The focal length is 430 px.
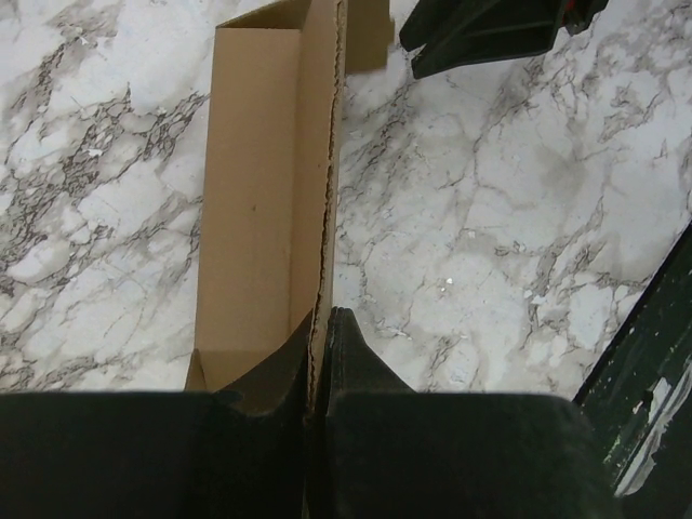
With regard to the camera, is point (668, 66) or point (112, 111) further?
point (668, 66)

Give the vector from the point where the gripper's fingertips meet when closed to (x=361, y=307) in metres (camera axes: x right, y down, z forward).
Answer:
(0.016, 0.014, 0.171)

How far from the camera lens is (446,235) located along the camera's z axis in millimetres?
342

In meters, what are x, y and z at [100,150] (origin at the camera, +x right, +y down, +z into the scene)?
(-0.179, -0.082, 0.301)

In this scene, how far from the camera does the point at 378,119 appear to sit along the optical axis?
34.5cm

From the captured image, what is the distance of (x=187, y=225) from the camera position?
1.000 feet

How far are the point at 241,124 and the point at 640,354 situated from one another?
1.212 feet

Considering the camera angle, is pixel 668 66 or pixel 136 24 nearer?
pixel 136 24

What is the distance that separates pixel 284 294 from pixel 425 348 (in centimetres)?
15.0

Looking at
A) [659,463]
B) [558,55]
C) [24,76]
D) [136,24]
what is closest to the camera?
[24,76]

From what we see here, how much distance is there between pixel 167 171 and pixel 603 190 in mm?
368

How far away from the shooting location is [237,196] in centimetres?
22.5

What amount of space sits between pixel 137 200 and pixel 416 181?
21.1 cm

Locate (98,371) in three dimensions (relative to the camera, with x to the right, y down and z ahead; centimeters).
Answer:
(-16.8, 7.1, 28.1)

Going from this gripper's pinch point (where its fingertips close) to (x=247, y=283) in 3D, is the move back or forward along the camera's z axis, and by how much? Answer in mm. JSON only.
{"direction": "forward", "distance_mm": 69}

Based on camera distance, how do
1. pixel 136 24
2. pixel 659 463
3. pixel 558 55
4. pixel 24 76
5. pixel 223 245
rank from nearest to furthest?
1. pixel 223 245
2. pixel 24 76
3. pixel 136 24
4. pixel 659 463
5. pixel 558 55

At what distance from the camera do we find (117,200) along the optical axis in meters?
0.298

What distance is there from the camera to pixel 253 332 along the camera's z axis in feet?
0.708

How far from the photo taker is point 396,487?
2.9 cm

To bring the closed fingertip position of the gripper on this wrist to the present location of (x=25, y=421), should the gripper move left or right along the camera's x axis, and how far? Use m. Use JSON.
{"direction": "left", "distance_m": 0.018}

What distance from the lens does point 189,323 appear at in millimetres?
296

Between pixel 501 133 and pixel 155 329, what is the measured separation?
318mm

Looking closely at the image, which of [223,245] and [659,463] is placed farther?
[659,463]

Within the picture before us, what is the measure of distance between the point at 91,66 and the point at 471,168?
303 millimetres

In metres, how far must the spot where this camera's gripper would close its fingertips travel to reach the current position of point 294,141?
0.115

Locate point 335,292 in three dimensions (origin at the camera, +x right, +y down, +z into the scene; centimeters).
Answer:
(-1.1, 2.0, 31.8)

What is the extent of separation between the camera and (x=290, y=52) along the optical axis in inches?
9.16
